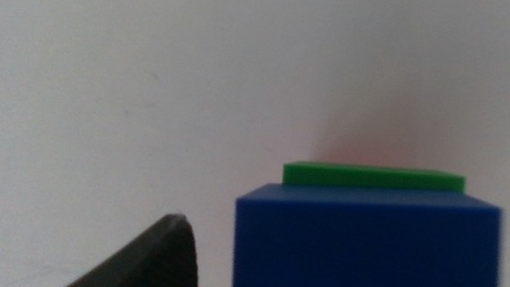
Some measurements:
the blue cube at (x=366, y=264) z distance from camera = 13 cm.
